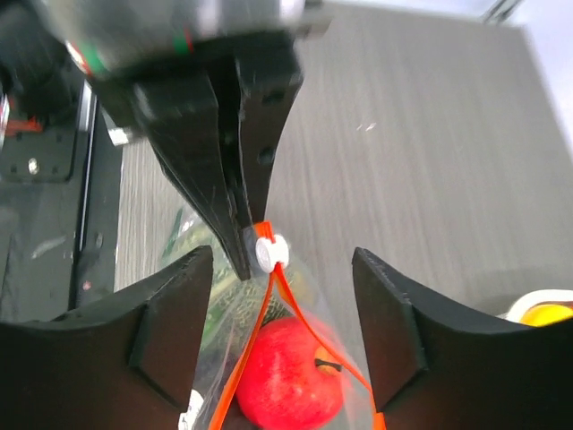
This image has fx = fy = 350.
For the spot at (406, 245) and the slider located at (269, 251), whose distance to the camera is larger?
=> The spot at (406, 245).
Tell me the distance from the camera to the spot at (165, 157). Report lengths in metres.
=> About 0.119 m.
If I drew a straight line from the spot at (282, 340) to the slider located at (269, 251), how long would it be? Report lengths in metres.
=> About 0.108 m.
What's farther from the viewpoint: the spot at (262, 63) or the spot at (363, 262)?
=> The spot at (363, 262).
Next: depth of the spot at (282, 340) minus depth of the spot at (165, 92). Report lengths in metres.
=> About 0.139 m.
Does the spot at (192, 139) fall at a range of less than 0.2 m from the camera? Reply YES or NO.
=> YES.
